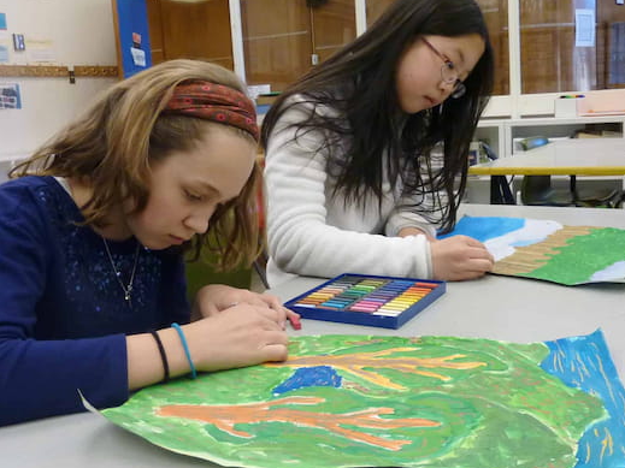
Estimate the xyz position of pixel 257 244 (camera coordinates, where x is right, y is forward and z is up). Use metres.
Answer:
(-0.09, 1.07, -0.02)

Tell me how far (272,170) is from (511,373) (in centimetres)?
67

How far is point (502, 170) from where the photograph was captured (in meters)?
2.39

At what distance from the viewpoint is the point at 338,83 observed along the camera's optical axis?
129 centimetres

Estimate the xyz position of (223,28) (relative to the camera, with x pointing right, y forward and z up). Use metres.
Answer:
(-0.76, 5.49, 1.75)

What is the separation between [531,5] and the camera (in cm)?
484

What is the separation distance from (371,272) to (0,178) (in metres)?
3.82

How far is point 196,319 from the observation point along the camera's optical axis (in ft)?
3.04

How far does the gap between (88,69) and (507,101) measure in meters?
3.19

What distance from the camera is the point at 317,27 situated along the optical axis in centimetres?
561

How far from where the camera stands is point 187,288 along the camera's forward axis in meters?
1.08

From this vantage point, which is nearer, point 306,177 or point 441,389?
point 441,389

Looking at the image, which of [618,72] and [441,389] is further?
[618,72]

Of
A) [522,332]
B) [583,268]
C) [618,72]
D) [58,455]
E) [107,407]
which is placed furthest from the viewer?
[618,72]

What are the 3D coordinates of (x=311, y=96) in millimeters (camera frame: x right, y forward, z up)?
(-2, 1267, 269)

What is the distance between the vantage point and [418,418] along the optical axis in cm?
55

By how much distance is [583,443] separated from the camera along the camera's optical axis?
497mm

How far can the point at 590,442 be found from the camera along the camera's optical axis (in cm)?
50

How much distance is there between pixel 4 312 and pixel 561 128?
4.56 meters

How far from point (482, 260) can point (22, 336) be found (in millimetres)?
672

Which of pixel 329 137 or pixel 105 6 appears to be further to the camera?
pixel 105 6

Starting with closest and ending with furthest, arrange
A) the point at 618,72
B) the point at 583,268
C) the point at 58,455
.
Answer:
the point at 58,455, the point at 583,268, the point at 618,72

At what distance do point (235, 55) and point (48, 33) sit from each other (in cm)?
147
